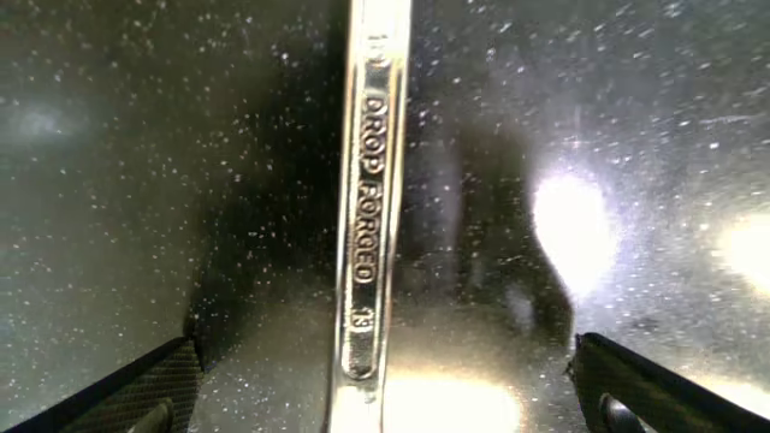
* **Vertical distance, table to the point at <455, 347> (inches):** 0.0
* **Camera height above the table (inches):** 3.2
